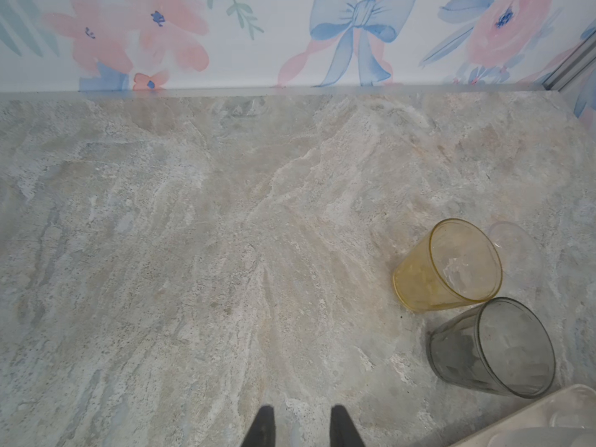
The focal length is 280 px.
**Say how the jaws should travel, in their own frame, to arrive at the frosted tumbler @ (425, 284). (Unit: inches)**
4.3 inches to the right / 1.8 inches down / 6.0 inches forward

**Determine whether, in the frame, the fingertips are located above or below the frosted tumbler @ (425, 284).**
below

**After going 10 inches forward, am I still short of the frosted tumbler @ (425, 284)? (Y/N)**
N

